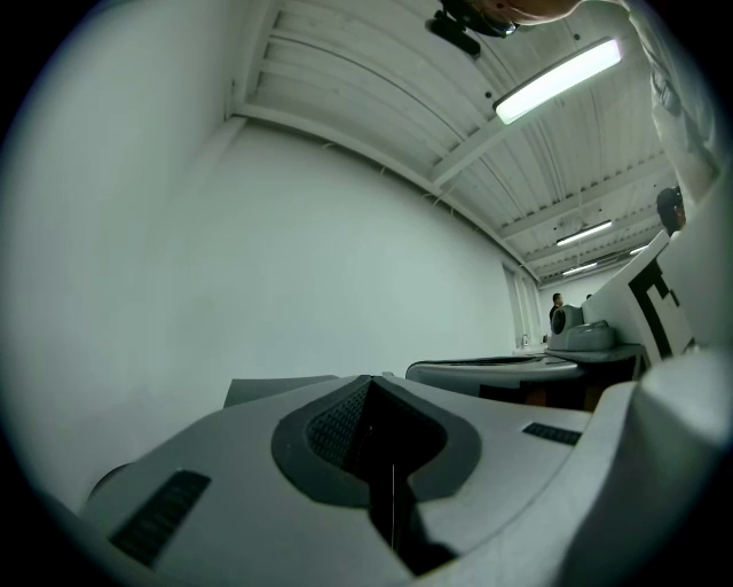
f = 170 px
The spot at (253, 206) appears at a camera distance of 83 centimetres.
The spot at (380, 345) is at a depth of 106 centimetres.
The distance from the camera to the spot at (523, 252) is 332 centimetres.
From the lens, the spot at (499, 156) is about 132 centimetres away.
